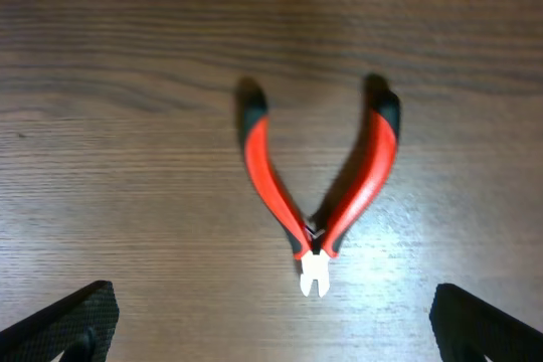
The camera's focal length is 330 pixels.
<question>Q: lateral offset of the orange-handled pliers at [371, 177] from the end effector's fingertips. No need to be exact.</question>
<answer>Close to 4 cm to the right.</answer>
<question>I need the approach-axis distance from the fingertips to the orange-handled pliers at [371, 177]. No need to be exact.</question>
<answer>6 cm.</answer>
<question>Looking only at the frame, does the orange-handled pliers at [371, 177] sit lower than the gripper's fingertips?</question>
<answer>No.</answer>
